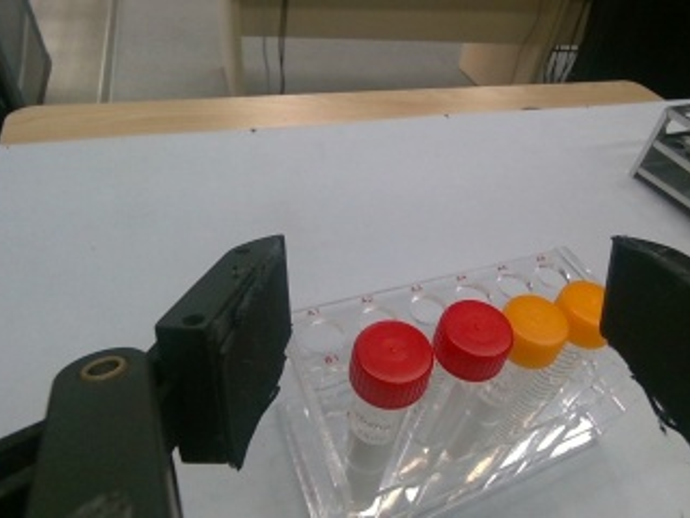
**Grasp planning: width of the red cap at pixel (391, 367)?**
2.0 cm

